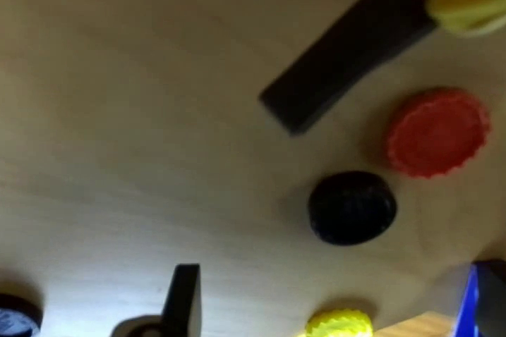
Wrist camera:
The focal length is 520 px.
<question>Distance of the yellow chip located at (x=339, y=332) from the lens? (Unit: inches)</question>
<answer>9.5 inches</answer>
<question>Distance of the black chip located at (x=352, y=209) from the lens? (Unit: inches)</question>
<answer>7.1 inches</answer>
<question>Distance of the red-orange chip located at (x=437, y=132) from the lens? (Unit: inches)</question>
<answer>6.4 inches</answer>
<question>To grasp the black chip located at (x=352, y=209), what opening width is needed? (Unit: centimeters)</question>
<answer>3.0 centimeters</answer>
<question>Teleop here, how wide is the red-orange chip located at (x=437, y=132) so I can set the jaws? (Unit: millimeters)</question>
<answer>33 millimeters</answer>
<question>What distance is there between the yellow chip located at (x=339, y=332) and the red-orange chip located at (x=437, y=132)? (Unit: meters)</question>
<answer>0.114 meters</answer>
